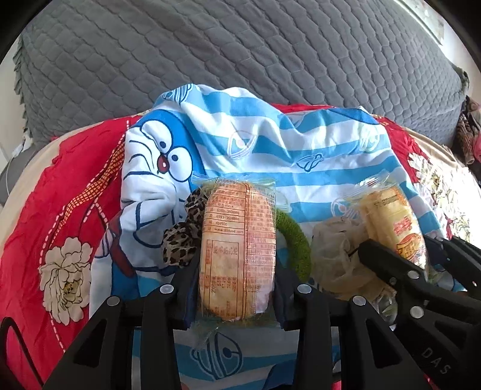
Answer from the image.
distance the orange-printed snack packet seen at (237,255) to the leopard-print scrunchie seen at (183,234) (cm)	5.0
required jaw opening for the orange-printed snack packet (cm)	3.9
proximity winner the orange-printed snack packet vs the grey quilted backrest	orange-printed snack packet
the blue striped Doraemon cloth vs the leopard-print scrunchie closest	leopard-print scrunchie
